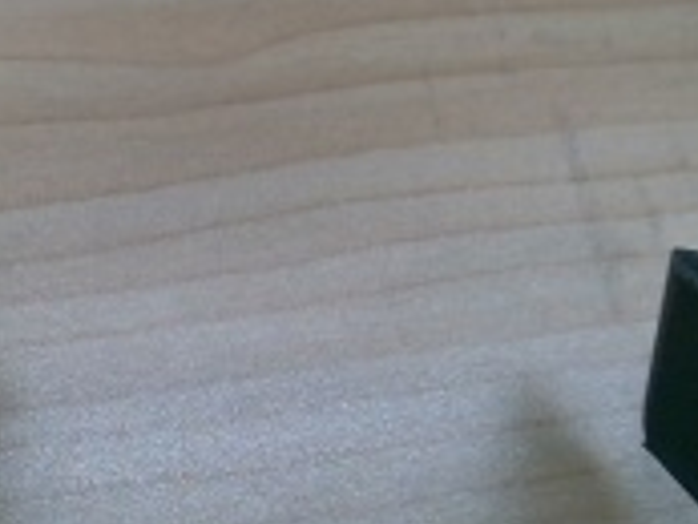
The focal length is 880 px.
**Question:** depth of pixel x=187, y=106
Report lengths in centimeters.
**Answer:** ~12.9cm

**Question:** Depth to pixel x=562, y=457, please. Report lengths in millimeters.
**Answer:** ~120mm

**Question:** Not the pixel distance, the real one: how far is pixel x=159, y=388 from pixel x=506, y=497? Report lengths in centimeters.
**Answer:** ~4.6cm

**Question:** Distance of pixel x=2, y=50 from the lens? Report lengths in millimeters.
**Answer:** ~129mm

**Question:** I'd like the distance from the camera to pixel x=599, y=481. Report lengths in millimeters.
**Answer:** ~120mm

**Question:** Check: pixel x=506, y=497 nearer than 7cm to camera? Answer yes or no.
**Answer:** no

